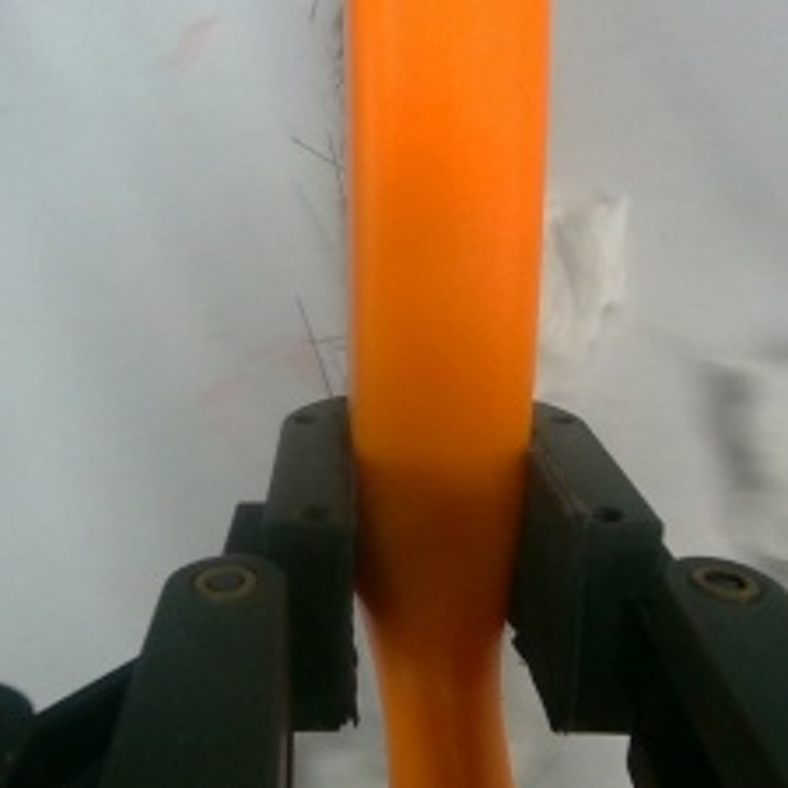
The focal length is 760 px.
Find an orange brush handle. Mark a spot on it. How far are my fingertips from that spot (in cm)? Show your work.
Where the fingertips would meet: at (419, 463), depth ~ 11.2 cm
Orange brush handle: at (446, 54), depth ~ 8.0 cm
Forward = object depth - fingertip depth = 8.0 - 11.2 = -3.2 cm
Right of the fingertips ~ 0.0 cm
Down from the fingertips ~ -4.5 cm
Total distance = sqrt(forward**2 + right**2 + down**2) = sqrt((-3.2)**2 + 0.0**2 + (-4.5)**2) = 5.5 cm
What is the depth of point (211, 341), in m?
0.172
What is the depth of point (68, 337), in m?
0.181
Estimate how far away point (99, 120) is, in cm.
17.9
